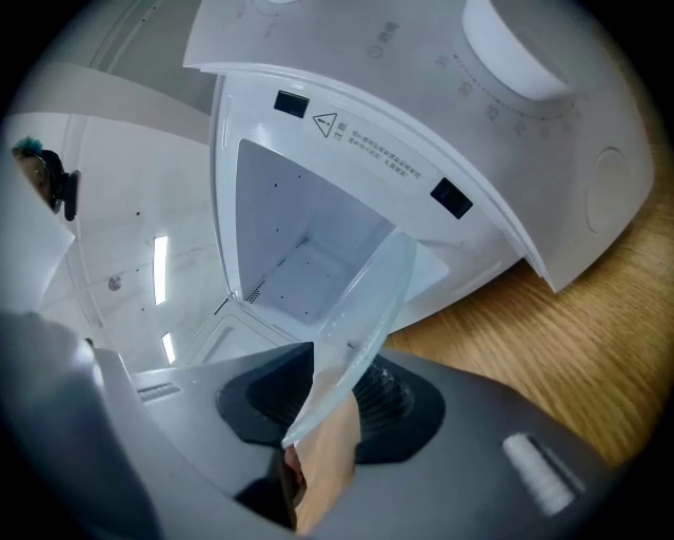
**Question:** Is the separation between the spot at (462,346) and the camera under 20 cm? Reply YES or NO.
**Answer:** YES.

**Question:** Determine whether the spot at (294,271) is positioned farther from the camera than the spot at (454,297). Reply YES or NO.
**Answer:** YES.

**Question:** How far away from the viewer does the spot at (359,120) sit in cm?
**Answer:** 6.1 cm.

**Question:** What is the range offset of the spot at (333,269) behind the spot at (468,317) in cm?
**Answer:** 33.7 cm.

